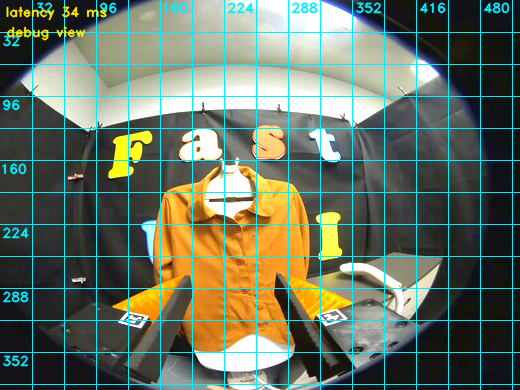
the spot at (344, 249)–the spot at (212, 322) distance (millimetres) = 929
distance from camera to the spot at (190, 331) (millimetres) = 309
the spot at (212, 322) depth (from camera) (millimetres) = 335
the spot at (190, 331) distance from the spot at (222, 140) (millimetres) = 975
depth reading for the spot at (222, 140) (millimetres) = 910
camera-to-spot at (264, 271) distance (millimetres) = 416
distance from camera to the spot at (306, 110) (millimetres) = 1176
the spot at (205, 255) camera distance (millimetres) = 399
